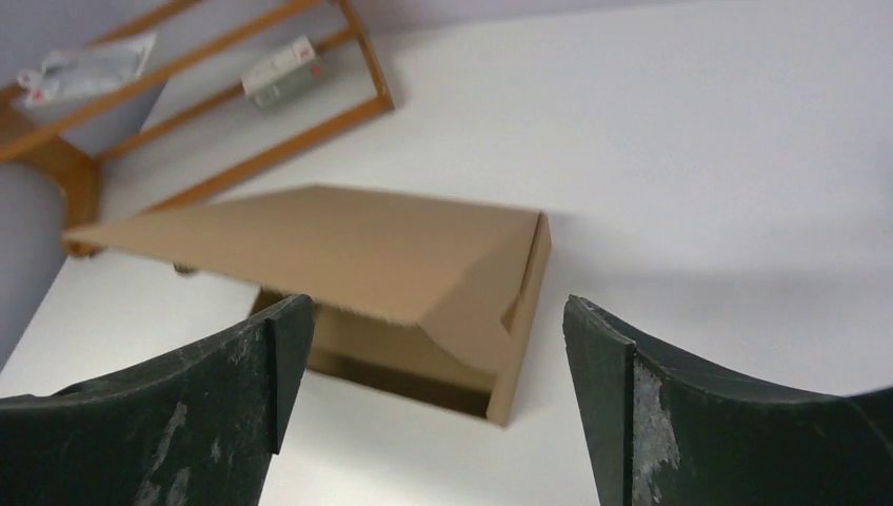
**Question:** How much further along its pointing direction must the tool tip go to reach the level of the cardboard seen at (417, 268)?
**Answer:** 8.5 cm forward.

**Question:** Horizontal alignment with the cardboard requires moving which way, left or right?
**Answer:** The answer is left.

